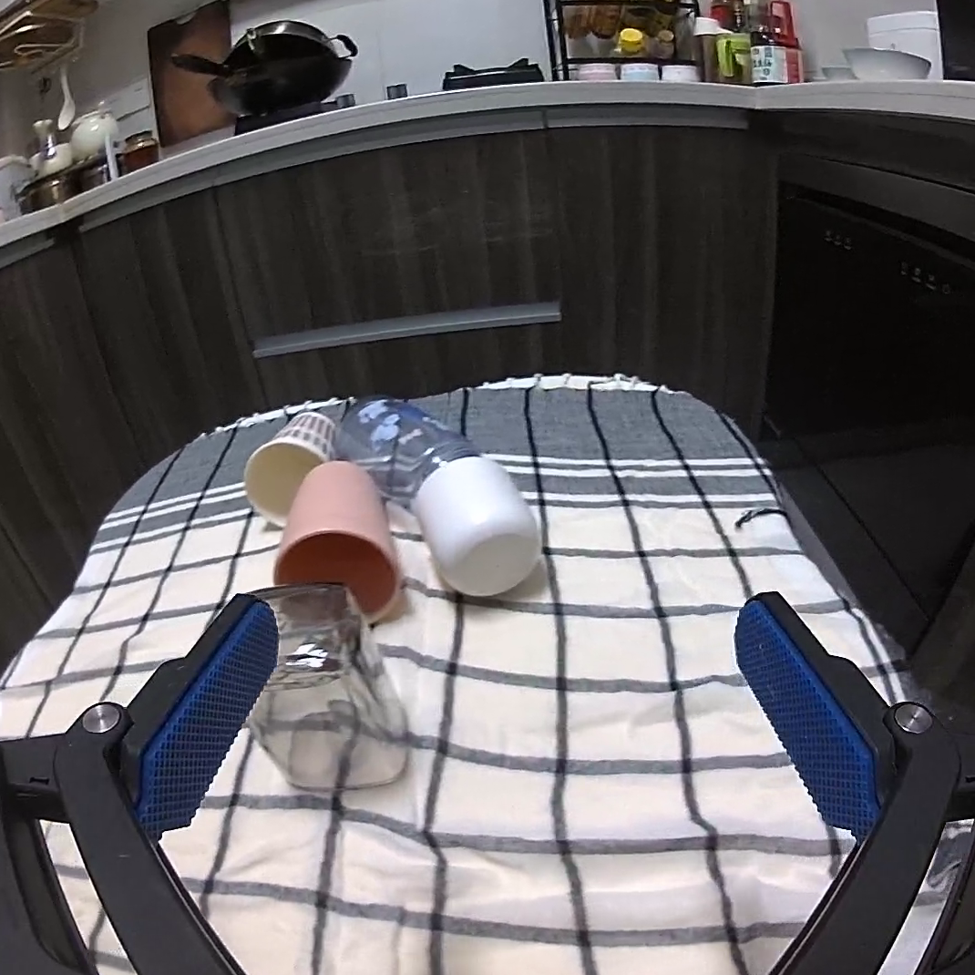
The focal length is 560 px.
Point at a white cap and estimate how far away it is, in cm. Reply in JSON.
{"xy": [479, 529], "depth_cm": 31.1}
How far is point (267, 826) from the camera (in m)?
0.204
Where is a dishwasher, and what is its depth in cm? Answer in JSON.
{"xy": [909, 287], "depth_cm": 54.0}
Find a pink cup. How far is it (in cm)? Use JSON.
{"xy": [338, 534], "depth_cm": 29.6}
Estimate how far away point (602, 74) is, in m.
1.019
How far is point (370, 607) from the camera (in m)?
0.325
